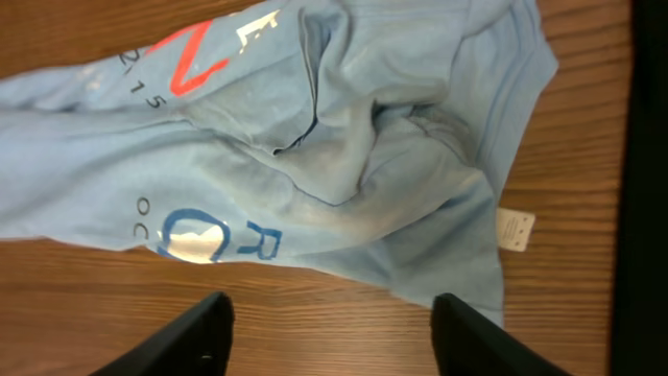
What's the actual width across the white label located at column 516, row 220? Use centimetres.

2.1 centimetres

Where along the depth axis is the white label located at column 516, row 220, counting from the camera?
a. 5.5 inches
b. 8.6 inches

b

